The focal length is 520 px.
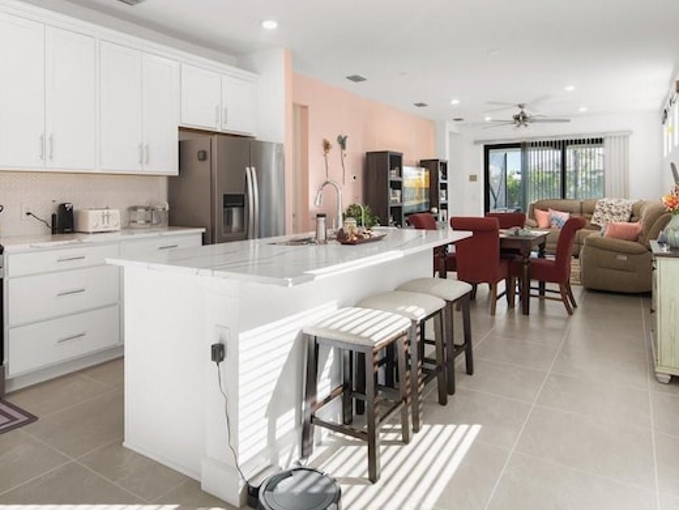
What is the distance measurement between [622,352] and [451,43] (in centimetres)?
323

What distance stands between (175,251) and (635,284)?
537 centimetres

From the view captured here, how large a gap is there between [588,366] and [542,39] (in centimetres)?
318

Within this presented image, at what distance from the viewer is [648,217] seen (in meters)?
6.03

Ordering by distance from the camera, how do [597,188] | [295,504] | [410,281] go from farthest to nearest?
[597,188] → [410,281] → [295,504]

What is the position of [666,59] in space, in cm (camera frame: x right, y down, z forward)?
(362, -216, 573)

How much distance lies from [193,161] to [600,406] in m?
3.64

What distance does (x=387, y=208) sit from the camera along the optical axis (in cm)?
770

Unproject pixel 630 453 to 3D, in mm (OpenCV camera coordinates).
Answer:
(1348, 918, 2360)

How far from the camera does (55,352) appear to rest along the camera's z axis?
342 centimetres

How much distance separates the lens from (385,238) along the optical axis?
329 centimetres

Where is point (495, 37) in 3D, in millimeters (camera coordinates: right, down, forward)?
(1470, -2044, 4893)

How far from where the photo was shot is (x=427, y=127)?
32.5 ft

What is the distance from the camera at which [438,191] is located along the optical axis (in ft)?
30.8

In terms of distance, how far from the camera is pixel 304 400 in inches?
91.5

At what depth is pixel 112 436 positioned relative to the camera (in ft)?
8.46

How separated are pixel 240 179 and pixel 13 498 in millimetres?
3082

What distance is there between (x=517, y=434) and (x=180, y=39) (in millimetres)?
4428

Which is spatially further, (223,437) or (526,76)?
(526,76)

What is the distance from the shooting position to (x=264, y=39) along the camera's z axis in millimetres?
4927

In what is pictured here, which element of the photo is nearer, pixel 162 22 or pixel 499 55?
pixel 162 22

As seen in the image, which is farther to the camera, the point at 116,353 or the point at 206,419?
the point at 116,353

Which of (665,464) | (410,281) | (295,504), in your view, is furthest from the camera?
(410,281)
